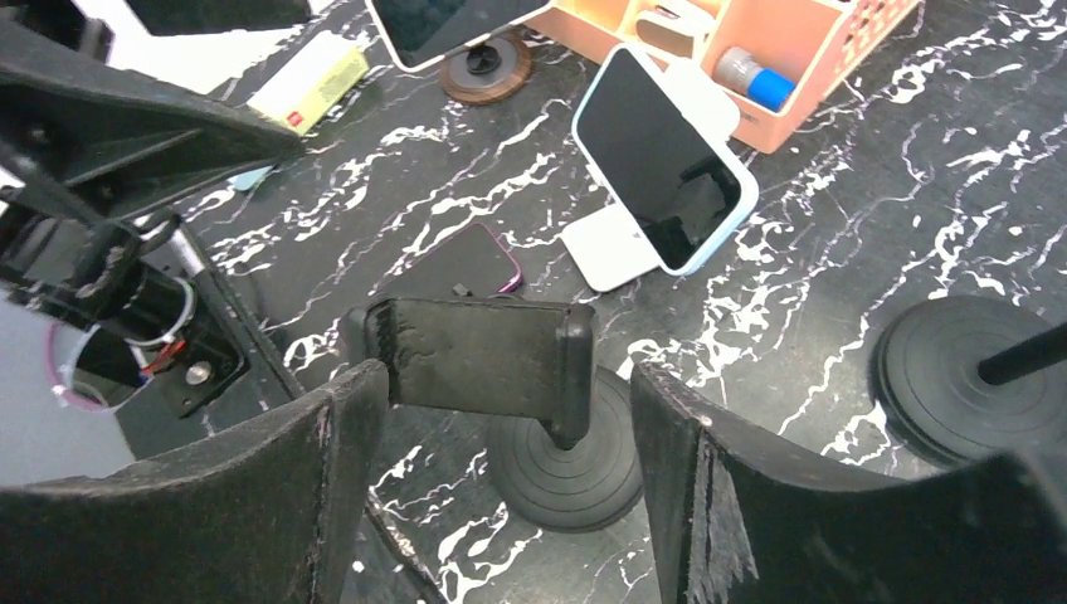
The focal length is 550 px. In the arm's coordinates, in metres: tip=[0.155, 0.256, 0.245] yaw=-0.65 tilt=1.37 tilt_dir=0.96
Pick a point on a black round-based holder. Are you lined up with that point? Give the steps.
Black round-based holder: pixel (491, 357)
Spot straight below the gripper: (520, 392)
Error right in the image: about -0.007 m
Error up in the image: about 0.010 m
Image right, in the arm's axes = (cos(yaw), sin(yaw)) = (cos(-0.65), sin(-0.65)) = (0.796, -0.605)
Image up, in the arm's axes = (-sin(yaw), cos(yaw)) = (0.605, 0.796)
Move = error right * image right + error up * image up = -0.007 * (0.796, -0.605) + 0.010 * (0.605, 0.796) = (0.000, 0.012) m
New position = tip + move = (0.155, 0.256) + (0.000, 0.012) = (0.155, 0.268) m
Distance to move = sqrt(0.000^2 + 0.012^2) = 0.012 m
Lined up (within 0.02 m)? 0.012 < 0.02, so yes
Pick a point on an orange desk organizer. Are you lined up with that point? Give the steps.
Orange desk organizer: pixel (809, 38)
Spot straight below the gripper: (520, 392)
Error right in the image: about 0.185 m
Error up in the image: about 0.305 m
Image right, in the arm's axes = (cos(yaw), sin(yaw)) = (cos(-0.65), sin(-0.65)) = (0.796, -0.605)
Image up, in the arm's axes = (-sin(yaw), cos(yaw)) = (0.605, 0.796)
Move = error right * image right + error up * image up = 0.185 * (0.796, -0.605) + 0.305 * (0.605, 0.796) = (0.332, 0.131) m
New position = tip + move = (0.155, 0.256) + (0.332, 0.131) = (0.487, 0.387) m
Distance to move = sqrt(0.332^2 + 0.131^2) = 0.357 m
Lined up (within 0.02 m)? 0.357 >= 0.02, so no
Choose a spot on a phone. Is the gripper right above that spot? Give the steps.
Phone: pixel (672, 173)
Spot straight below the gripper: (520, 392)
Error right in the image: about 0.067 m
Error up in the image: about 0.171 m
Image right, in the arm's axes = (cos(yaw), sin(yaw)) = (cos(-0.65), sin(-0.65)) = (0.796, -0.605)
Image up, in the arm's axes = (-sin(yaw), cos(yaw)) = (0.605, 0.796)
Move = error right * image right + error up * image up = 0.067 * (0.796, -0.605) + 0.171 * (0.605, 0.796) = (0.157, 0.096) m
New position = tip + move = (0.155, 0.256) + (0.157, 0.096) = (0.312, 0.352) m
Distance to move = sqrt(0.157^2 + 0.096^2) = 0.184 m
Lined up (within 0.02 m)? 0.184 >= 0.02, so no
